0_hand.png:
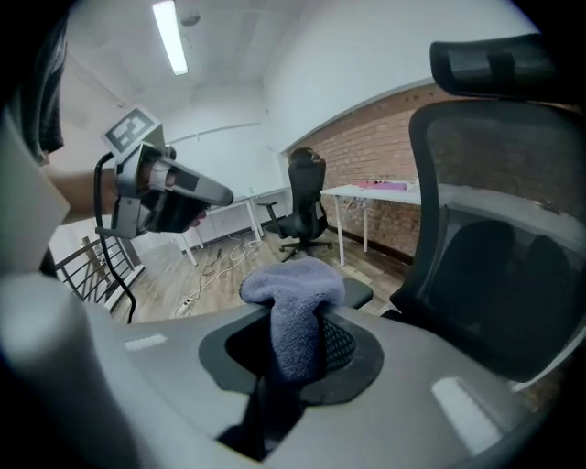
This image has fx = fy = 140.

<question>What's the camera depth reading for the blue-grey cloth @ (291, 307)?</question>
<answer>0.08 m</answer>
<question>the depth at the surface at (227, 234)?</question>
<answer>2.65 m</answer>
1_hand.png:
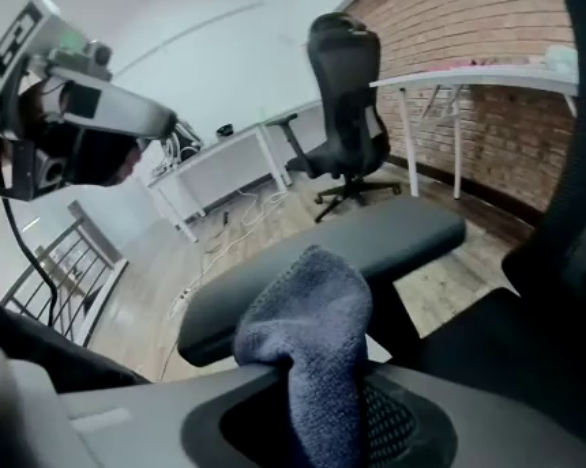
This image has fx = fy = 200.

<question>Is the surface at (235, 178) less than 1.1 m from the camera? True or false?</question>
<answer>False</answer>
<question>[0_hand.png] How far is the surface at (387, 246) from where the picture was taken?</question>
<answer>1.22 m</answer>
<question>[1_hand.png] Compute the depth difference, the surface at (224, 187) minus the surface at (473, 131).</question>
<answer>1.91 m</answer>
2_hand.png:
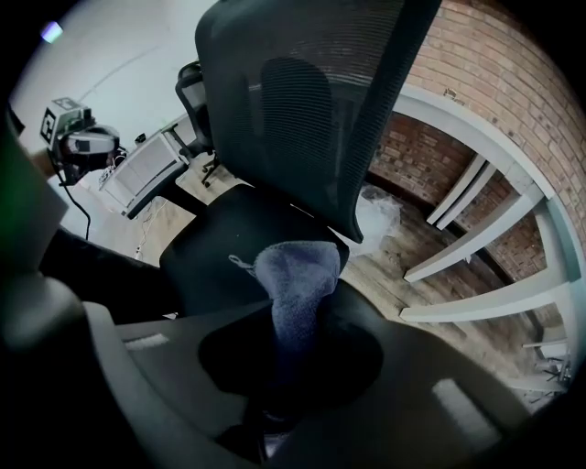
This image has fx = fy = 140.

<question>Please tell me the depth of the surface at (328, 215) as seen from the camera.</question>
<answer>0.26 m</answer>
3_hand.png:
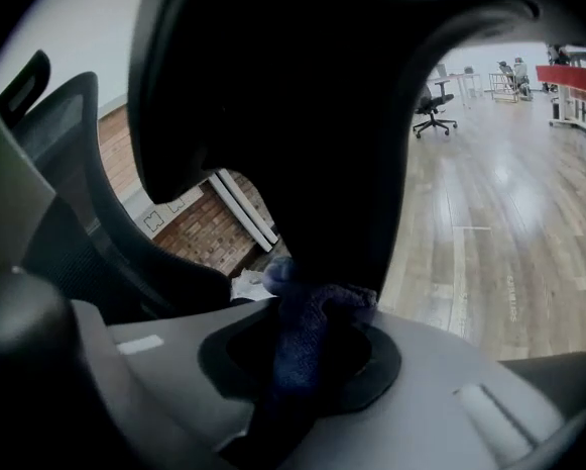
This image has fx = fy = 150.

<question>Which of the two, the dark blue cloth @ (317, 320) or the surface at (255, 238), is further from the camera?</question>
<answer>The surface at (255, 238)</answer>
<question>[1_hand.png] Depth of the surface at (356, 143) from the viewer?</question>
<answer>0.96 m</answer>
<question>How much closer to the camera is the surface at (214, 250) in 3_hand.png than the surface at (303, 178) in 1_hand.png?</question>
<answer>1.31 m</answer>
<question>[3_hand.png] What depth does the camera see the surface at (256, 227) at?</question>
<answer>1.11 m</answer>
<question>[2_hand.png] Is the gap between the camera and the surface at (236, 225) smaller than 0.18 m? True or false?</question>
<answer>False</answer>
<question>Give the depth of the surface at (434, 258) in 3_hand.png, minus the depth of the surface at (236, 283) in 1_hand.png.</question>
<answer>0.34 m</answer>
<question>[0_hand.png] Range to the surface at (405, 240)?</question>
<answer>1.02 m</answer>
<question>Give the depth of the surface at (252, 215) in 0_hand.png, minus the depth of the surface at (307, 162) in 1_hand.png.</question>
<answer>0.95 m</answer>
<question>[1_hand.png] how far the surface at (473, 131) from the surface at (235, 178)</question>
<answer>2.56 m</answer>
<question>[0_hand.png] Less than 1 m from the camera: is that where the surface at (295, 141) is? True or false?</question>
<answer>False</answer>
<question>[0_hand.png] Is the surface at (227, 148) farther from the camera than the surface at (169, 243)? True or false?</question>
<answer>False</answer>
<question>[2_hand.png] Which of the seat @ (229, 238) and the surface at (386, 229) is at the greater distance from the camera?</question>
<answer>The surface at (386, 229)</answer>
